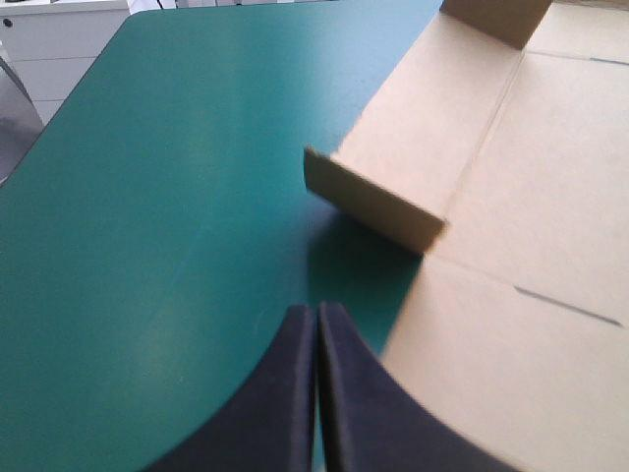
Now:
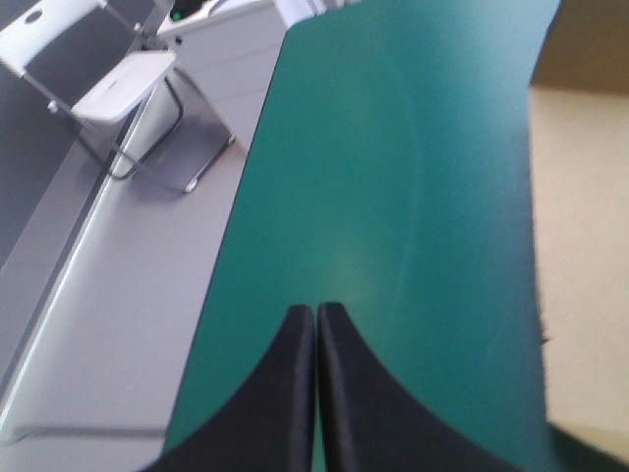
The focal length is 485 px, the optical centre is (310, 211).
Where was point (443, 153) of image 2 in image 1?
[256, 149]
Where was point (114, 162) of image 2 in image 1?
out of view
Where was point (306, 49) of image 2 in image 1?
[143, 41]
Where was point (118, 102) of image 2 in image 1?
out of view
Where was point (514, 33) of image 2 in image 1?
[335, 69]
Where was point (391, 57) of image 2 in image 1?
[226, 64]
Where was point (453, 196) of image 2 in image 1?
[257, 184]
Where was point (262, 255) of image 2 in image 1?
[39, 218]
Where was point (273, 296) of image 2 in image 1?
[40, 259]
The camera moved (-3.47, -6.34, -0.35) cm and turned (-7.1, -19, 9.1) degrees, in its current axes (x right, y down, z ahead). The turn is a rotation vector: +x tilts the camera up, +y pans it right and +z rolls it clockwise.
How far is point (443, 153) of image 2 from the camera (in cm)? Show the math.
Match in image 1: (256, 149)
Lens distortion: small
Without the rotation = (256, 149) rotated by (7.1, 19, -9.1) degrees = (404, 82)
Parallax in y = 82 - 153 = -71 px
Pixels from centre = 82 - 211 = -129 px
Depth = (focal length · move down - pixels from centre · move ahead) / parallax = (485 · (-6.34) - (-129) · (-0.35)) / (-71) = (-3074.9 - 45.15) / (-71) = -3120.05 / (-71) = 43.9 cm
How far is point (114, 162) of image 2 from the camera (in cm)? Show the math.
Match in image 1: out of view, so can't triangulate
Estimated depth ≈ 229.7 cm
